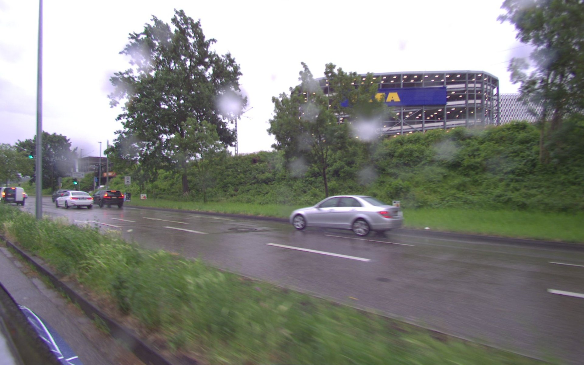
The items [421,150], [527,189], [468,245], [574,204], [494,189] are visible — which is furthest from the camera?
[421,150]

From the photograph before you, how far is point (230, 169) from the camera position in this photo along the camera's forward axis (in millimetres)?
41412

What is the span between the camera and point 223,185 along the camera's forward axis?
3722cm

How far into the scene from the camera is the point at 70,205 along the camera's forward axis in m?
24.1

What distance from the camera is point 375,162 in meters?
27.0

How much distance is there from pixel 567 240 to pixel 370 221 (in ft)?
18.7

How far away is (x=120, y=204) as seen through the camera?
27861 millimetres

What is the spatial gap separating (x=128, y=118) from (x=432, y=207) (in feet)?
97.8

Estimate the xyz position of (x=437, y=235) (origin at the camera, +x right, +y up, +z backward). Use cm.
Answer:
(549, -191, -1108)

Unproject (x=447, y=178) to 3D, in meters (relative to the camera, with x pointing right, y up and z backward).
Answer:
(10.88, 0.23, -20.63)

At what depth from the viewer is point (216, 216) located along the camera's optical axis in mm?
20310

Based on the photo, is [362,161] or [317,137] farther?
[362,161]

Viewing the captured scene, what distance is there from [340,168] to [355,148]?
30.8 feet

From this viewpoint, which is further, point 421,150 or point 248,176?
point 248,176

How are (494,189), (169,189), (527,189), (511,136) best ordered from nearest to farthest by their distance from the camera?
1. (527,189)
2. (494,189)
3. (511,136)
4. (169,189)

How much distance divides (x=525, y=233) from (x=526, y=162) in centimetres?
1147

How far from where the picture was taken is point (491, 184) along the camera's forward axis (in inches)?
711

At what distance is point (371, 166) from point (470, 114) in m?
66.5

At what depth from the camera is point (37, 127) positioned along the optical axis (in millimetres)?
9778

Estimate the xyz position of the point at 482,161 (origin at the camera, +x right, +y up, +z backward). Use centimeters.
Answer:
(1293, 126, -2008)

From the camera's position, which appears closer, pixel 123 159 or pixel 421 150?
pixel 421 150

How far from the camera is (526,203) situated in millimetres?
15017

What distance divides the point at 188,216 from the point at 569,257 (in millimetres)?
20882
